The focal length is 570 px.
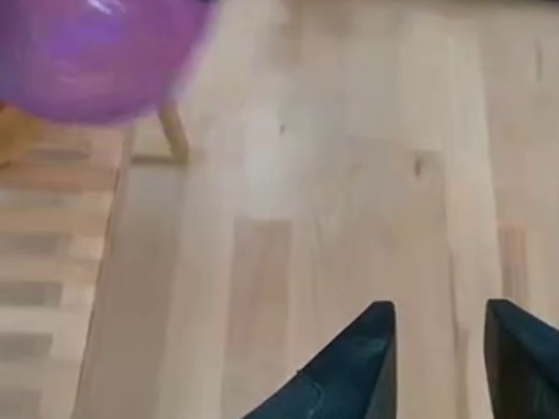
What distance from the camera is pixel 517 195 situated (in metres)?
0.516

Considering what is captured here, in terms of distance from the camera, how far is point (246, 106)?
55.8 cm

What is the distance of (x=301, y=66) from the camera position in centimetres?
57.6

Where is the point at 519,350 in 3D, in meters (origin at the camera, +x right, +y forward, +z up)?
(0.034, 0.078, -0.021)

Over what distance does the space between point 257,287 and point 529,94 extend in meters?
0.338

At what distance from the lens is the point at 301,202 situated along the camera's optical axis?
51.8 cm

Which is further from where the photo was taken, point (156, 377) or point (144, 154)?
point (144, 154)

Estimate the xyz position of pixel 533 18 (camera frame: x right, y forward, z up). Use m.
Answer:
(0.279, 0.598, 0.213)

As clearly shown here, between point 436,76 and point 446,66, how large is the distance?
1.9cm

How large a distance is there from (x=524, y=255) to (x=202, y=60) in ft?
1.171

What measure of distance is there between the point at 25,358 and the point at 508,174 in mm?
419

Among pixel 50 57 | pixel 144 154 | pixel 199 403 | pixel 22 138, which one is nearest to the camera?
pixel 50 57

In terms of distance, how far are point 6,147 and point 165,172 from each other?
0.193m

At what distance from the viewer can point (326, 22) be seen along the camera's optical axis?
59.6 centimetres

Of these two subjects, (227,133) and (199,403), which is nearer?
(199,403)

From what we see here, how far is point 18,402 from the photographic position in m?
0.300

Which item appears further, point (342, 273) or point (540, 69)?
point (540, 69)

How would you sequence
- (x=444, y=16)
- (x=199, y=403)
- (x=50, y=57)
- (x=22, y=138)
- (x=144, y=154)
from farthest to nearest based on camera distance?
(x=444, y=16) → (x=144, y=154) → (x=199, y=403) → (x=22, y=138) → (x=50, y=57)

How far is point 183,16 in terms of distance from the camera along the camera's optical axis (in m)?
0.269

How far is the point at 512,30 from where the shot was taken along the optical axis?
23.27 inches

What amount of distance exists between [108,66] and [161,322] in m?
0.256

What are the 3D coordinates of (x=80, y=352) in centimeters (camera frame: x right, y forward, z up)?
(-9.7, 30.8, -7.2)

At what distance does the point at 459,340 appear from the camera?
464 mm
